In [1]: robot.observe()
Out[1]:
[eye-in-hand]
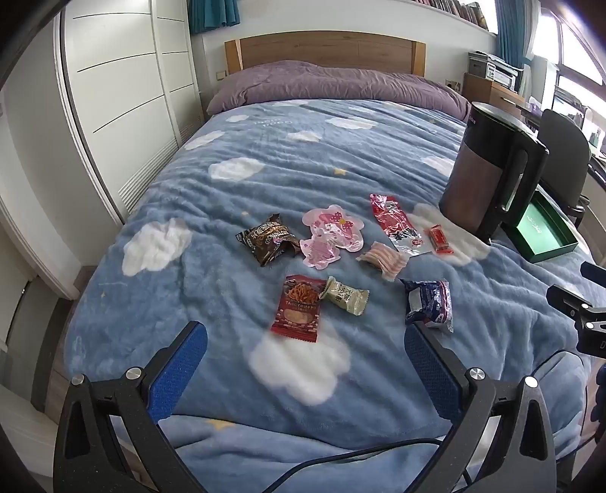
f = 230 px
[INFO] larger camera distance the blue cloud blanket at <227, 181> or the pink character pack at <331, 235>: The blue cloud blanket
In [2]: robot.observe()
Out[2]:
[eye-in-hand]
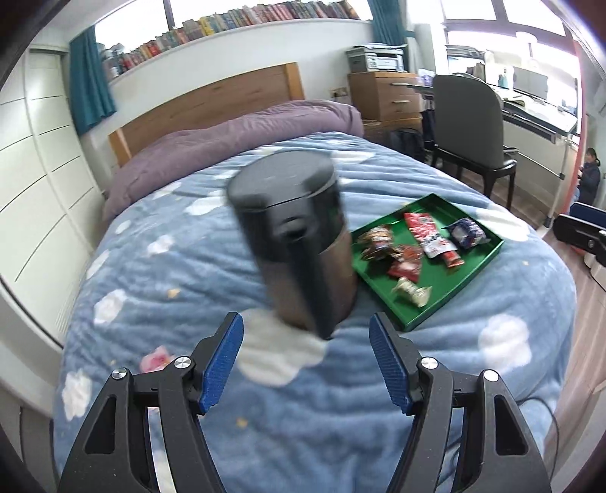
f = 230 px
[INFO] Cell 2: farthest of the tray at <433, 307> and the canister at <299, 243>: The tray
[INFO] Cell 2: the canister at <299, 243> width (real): 115 millimeters
